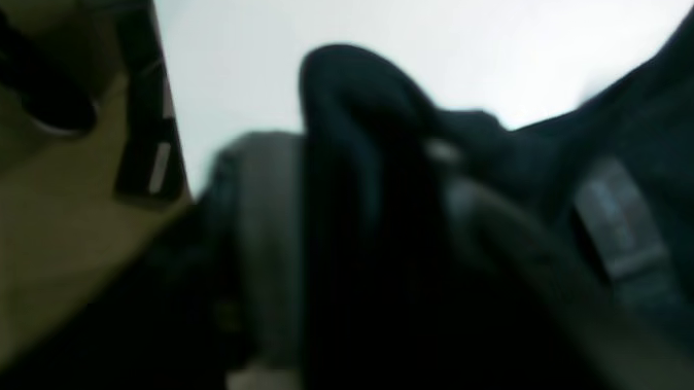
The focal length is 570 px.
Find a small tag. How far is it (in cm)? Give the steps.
Pixel: (624, 240)
Opposite edges: (591, 165), (658, 303)
Size in the image = √((658 - 591)² + (303 - 165)²) = 153 px
Actual size ≈ 4.6 cm
Depth = focal length · actual size / size in the image = 570 · 4.6 / 153 = 17.1 cm
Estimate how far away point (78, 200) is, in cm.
104.6
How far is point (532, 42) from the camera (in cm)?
22.3
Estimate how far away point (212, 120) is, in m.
0.218
